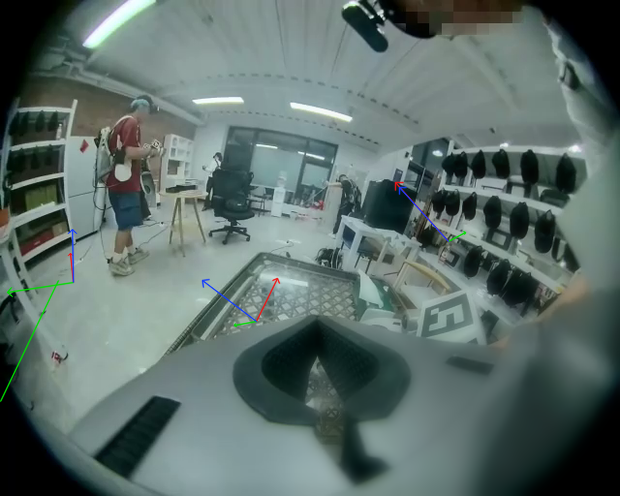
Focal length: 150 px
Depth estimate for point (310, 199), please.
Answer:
14.5 ft, roughly.
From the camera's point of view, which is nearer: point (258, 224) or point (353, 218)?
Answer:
That would be point (353, 218).
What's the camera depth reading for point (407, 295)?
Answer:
Maybe 4.9 ft.
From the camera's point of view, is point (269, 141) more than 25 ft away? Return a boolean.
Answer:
False
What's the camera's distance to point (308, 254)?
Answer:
The camera is 7.4 ft from point (308, 254).
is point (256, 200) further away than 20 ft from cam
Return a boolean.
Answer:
False
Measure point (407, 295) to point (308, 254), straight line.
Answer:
Somewhere around 4.8 ft.
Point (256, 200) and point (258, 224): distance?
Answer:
approx 3.4 ft
